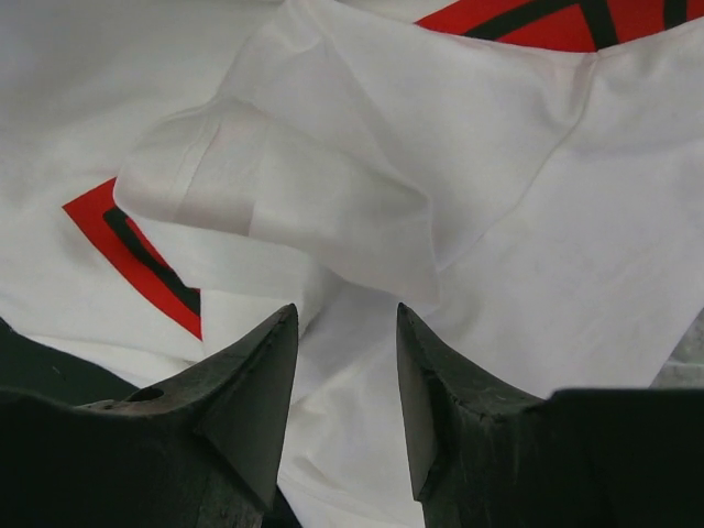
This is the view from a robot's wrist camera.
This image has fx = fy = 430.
Query: Point x=37, y=86 is less than 7 centimetres from camera, true? (Y/N)
Result: N.
Query: Estimate the true distance between point x=77, y=28 and point x=189, y=383. [cm] Just the number.
Result: 14.6
Query: Tell me the distance from the viewpoint to point x=135, y=373. [cm] Just the number.
Result: 22.8
